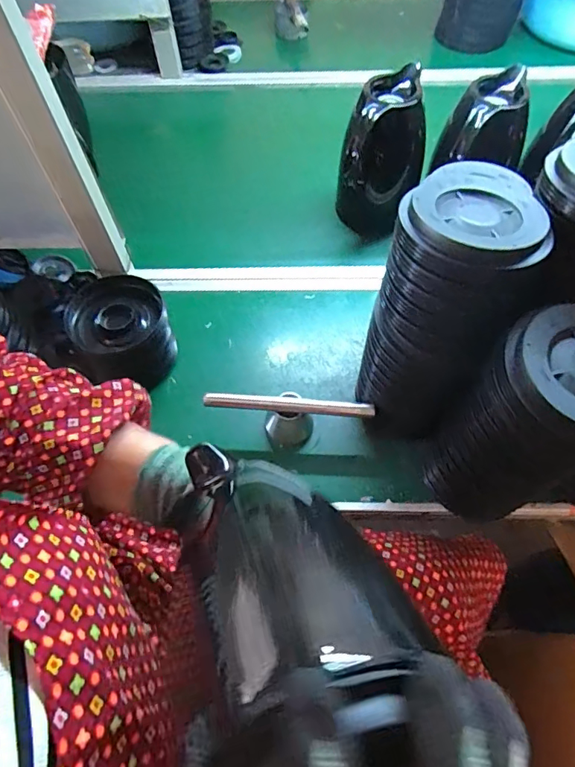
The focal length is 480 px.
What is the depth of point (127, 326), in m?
0.59
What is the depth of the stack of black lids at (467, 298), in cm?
49.6
